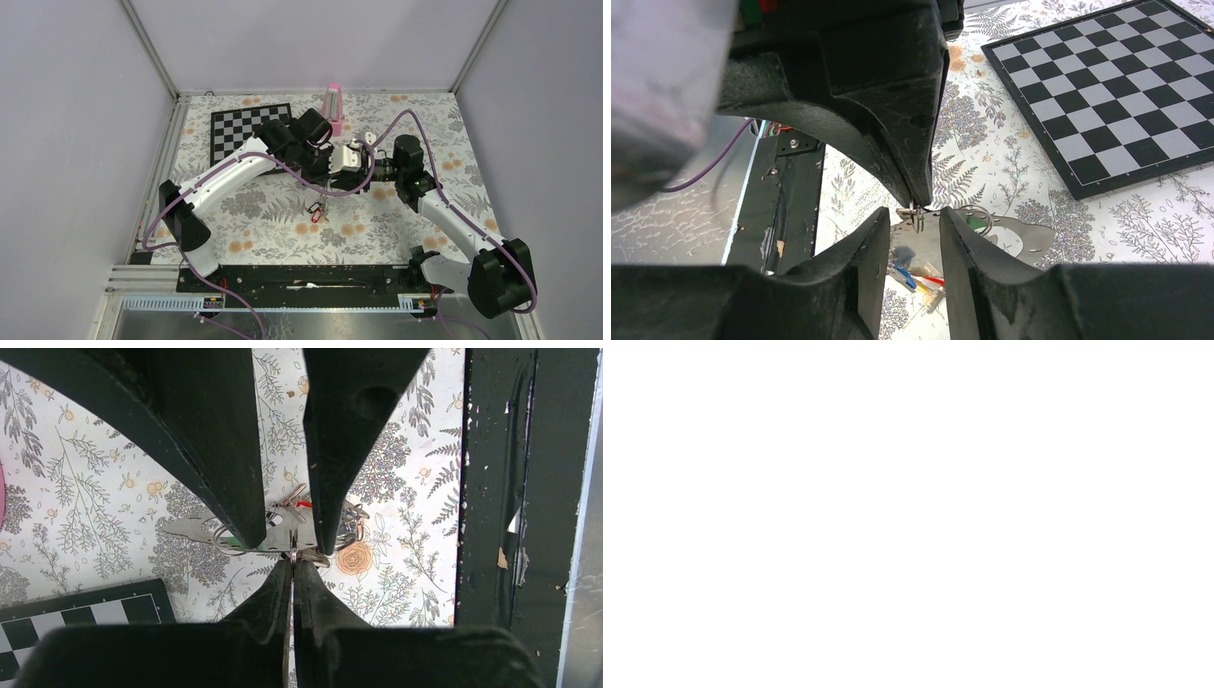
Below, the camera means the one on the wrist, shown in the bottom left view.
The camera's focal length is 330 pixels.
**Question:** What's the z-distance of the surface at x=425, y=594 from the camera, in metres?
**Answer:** 0.369 metres

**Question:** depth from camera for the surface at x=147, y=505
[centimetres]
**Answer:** 35.4 centimetres

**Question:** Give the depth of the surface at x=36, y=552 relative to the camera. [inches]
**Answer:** 14.5 inches

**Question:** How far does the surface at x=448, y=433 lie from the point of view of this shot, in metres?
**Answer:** 0.333 metres

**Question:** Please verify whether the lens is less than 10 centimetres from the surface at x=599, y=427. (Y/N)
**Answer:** N

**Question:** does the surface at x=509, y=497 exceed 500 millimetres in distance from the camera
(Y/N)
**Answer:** N

